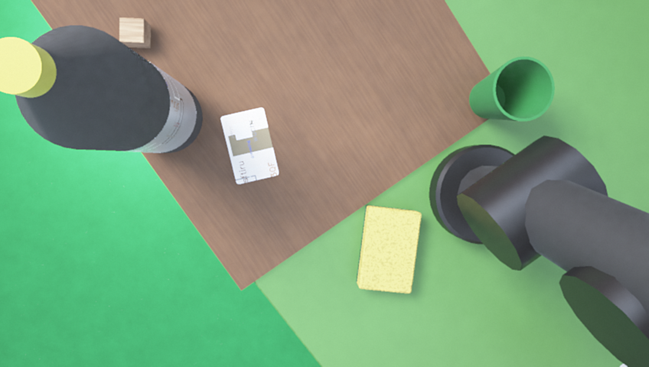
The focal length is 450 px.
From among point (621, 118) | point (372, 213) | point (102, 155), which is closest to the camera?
point (372, 213)

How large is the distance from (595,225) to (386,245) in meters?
0.25

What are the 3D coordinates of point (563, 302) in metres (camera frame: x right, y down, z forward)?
(0.324, 0.161, 0.613)

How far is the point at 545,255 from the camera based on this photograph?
16.06 inches

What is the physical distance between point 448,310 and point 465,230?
11.7 cm

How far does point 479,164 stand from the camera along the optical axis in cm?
55.6

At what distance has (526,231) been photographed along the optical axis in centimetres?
41.4

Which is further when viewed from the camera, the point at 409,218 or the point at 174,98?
the point at 409,218

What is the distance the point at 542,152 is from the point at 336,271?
0.929 ft

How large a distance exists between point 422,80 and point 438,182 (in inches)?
5.20

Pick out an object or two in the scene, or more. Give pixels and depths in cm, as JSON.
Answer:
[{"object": "bottle", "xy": [97, 93], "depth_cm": 29.3}, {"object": "card", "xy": [249, 145], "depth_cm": 56.3}, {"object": "cube", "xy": [135, 32], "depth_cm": 51.9}, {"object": "cup", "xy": [514, 91], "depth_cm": 56.1}]

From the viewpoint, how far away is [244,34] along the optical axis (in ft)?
1.82

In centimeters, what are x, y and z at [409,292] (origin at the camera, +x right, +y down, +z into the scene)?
(10.7, 13.7, 56.8)

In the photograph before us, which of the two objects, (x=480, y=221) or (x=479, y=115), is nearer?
(x=480, y=221)

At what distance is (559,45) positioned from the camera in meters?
0.59

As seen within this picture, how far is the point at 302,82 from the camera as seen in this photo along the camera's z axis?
0.56 metres

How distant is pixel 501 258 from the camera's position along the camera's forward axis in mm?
474

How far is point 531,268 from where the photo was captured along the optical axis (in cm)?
60.6
